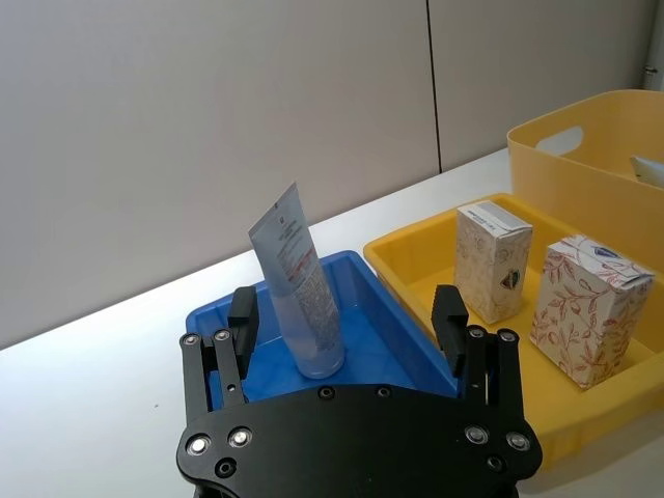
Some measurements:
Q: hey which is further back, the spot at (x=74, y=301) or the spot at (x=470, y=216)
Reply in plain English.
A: Farther: the spot at (x=74, y=301)
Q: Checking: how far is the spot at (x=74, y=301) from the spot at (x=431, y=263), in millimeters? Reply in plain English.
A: 450 mm or so.
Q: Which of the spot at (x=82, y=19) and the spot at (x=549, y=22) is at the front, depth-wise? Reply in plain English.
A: The spot at (x=82, y=19) is closest.
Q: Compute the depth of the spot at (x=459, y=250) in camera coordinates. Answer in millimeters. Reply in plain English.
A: It's about 399 mm away.
